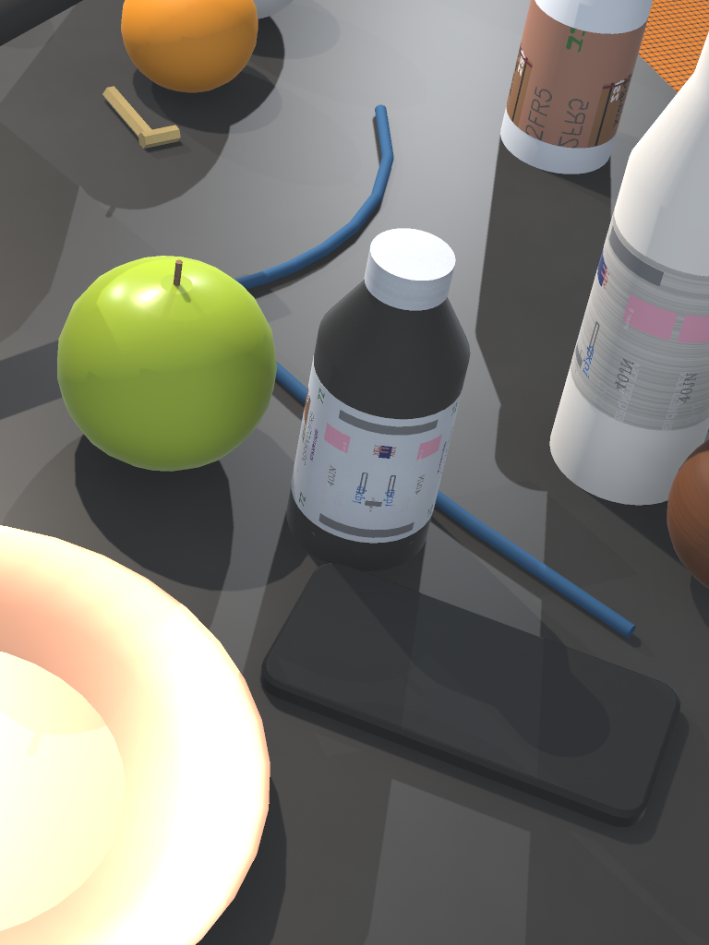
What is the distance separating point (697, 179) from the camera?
75.7 cm

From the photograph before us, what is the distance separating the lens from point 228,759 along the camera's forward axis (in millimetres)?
705

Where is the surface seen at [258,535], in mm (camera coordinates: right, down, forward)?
(-37, 24, 808)

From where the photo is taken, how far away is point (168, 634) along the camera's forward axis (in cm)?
74.2

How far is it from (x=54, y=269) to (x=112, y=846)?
309mm

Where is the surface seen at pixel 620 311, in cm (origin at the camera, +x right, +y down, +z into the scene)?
(10.0, -6.0, 80.1)

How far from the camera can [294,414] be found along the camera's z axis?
863 mm

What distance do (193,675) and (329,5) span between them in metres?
0.491

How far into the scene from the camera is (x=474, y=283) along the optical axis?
94.7cm

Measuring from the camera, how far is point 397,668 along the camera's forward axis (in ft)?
2.483

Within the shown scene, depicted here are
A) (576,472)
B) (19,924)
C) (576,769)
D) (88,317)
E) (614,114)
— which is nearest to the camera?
(19,924)

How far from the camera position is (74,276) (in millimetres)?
908

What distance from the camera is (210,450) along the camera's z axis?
31.38 inches

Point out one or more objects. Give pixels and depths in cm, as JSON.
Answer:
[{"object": "hex key", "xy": [138, 123], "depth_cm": 98.9}]

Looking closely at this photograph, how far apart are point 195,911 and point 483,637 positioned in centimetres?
17.0

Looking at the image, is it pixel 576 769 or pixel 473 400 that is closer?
pixel 576 769

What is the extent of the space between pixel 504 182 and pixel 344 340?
28.9 centimetres

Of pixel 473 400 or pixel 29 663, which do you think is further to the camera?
pixel 473 400
